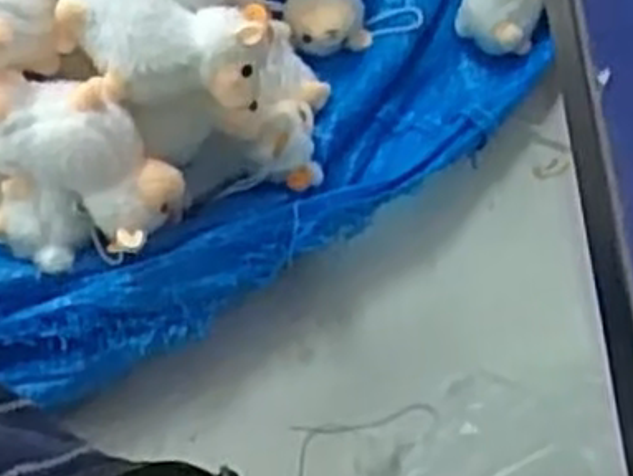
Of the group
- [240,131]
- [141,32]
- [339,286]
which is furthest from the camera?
[339,286]

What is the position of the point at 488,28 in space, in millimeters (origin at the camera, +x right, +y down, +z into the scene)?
(132, -160, 848)

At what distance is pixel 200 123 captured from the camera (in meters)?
0.698

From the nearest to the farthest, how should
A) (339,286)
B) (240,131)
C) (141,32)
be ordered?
(141,32), (240,131), (339,286)

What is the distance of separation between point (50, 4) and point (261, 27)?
0.126 m

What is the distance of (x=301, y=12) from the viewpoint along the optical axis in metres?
0.832

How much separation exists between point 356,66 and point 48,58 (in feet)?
0.815

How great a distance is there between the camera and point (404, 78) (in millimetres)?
843

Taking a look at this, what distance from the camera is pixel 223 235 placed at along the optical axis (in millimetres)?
703

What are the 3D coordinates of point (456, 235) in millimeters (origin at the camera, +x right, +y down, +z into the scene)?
(104, -2, 820)

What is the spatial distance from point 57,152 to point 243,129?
13.1cm

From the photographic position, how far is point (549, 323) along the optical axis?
2.502ft

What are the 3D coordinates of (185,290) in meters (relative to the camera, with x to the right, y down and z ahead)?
(-0.082, 0.032, 0.694)

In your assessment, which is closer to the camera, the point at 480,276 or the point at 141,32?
the point at 141,32

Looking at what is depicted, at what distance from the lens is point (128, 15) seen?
0.654 meters

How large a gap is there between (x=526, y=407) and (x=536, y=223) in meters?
0.148

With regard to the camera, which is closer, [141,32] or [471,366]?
[141,32]

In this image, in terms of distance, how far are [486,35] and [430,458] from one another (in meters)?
0.334

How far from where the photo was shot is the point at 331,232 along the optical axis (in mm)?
731

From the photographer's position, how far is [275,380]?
75.4 centimetres

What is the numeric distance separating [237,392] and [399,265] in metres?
0.155

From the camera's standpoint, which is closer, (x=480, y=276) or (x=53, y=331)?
(x=53, y=331)

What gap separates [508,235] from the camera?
0.811m
